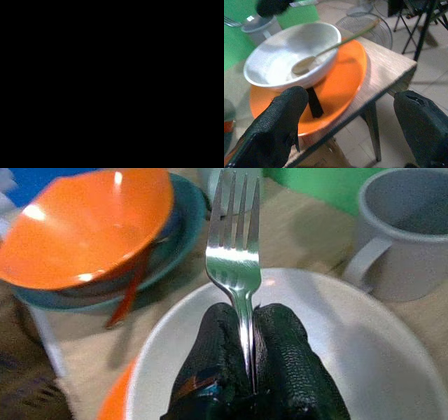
d(the plate located at (339, 80), the spot at (420, 144)) (inches) = 6.6
the spot at (347, 67) distance from viewpoint (inches) = 9.5
range to the spot at (231, 80) (inches) = 13.2
closer: the spot at (423, 142) or the plate located at (339, 80) = spot at (423, 142)
straight-line distance the spot at (230, 119) to the spot at (423, 142) (inches) = 11.6
